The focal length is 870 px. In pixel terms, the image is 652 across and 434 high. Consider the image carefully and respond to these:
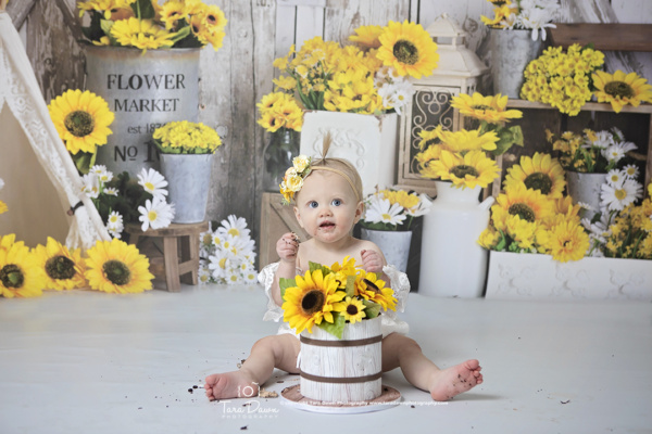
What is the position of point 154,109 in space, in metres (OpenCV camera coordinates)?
(-0.70, -0.44, 3.55)

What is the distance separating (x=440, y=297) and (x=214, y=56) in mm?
1411

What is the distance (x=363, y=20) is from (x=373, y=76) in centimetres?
27

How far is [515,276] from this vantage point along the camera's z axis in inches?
139

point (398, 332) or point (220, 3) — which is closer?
point (398, 332)

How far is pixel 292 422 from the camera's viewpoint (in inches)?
79.4

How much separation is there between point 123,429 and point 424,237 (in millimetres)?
1879

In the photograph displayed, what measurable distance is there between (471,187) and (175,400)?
175cm

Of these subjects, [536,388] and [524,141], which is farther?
[524,141]

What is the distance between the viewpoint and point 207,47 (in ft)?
12.4

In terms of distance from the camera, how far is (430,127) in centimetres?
366

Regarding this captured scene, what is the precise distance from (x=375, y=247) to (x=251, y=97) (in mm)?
1570

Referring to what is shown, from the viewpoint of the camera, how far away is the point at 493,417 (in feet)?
6.83

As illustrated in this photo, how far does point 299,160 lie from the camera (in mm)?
2316

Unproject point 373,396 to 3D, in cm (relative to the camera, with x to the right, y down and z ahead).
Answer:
(12, 44, 215)

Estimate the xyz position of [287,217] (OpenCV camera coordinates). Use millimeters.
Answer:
(-162, 2, 3654)

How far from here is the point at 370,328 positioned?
2096 mm

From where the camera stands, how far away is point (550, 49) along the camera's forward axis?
11.3 feet

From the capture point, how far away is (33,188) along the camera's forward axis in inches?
140

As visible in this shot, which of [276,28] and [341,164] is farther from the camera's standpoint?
[276,28]

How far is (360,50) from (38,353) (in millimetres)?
1826
